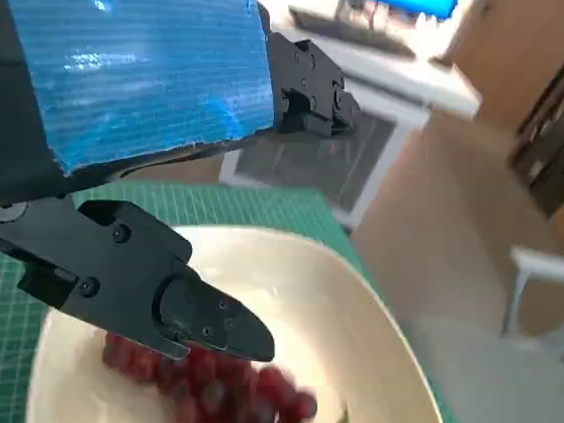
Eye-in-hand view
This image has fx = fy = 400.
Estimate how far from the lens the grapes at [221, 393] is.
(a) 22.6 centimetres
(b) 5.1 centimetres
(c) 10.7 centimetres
a
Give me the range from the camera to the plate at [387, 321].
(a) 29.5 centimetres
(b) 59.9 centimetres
a
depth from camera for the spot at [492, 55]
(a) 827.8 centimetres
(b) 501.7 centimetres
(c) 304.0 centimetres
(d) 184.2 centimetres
c
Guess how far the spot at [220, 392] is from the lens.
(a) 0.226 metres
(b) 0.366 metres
a
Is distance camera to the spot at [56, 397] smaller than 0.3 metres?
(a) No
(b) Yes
b
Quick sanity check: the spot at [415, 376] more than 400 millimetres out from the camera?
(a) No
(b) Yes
a
